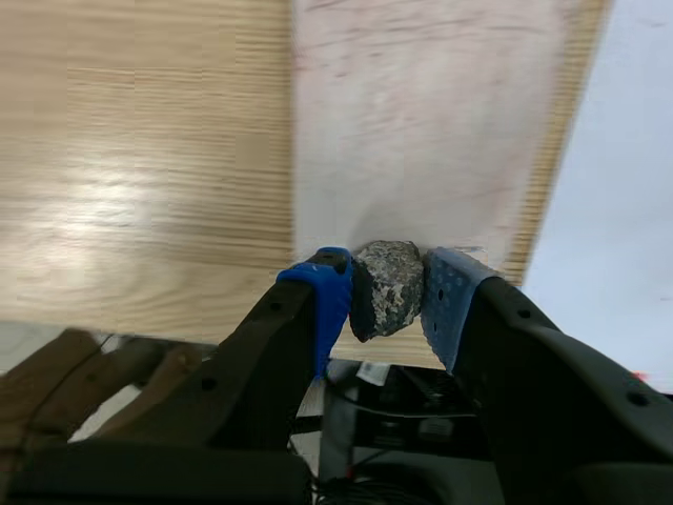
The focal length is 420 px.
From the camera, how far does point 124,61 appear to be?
109 millimetres

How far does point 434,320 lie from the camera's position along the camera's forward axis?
0.483 ft

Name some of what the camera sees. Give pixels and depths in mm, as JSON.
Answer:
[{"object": "grey speckled mineral", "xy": [387, 287], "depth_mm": 142}, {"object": "pale streak plate", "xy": [421, 126], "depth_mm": 111}]

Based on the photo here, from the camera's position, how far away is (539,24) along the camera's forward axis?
0.10m

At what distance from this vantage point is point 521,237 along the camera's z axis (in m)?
0.12

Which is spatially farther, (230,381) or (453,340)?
(453,340)

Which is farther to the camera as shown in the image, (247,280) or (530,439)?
(247,280)

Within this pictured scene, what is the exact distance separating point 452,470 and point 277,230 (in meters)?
0.38

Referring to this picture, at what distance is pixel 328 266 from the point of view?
0.13m

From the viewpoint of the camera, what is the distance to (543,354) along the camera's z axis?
3.65 inches

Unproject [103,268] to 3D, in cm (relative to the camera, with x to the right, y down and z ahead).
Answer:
(-8.3, 0.3, 14.3)

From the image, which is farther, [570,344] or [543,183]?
[543,183]

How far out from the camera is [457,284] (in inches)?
5.06

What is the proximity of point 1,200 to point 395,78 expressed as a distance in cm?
13.0

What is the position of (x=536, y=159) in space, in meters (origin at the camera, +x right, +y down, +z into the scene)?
(0.054, -0.028, 0.113)

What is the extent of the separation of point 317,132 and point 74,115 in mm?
70

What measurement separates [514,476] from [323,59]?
0.12 meters

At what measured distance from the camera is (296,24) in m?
0.10
